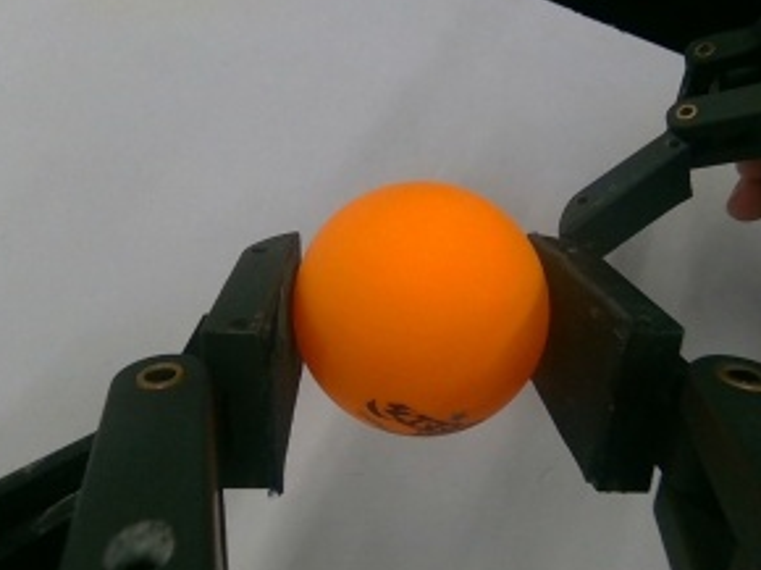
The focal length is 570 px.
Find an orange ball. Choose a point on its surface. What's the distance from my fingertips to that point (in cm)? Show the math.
Where the fingertips would meet: pixel (405, 283), depth ≈ 11.2 cm
Orange ball: pixel (421, 324), depth ≈ 6.8 cm
Forward = object depth − fingertip depth = 6.8 − 11.2 = -4.4 cm
Right of the fingertips ≈ -0.2 cm
Down from the fingertips ≈ 0.4 cm
Distance = √(forward² + right² + down²) = √((-4.4)² + (-0.2)² + 0.4²) = 4.4 cm
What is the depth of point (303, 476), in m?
0.156
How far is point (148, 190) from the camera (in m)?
0.199
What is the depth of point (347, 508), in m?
0.154
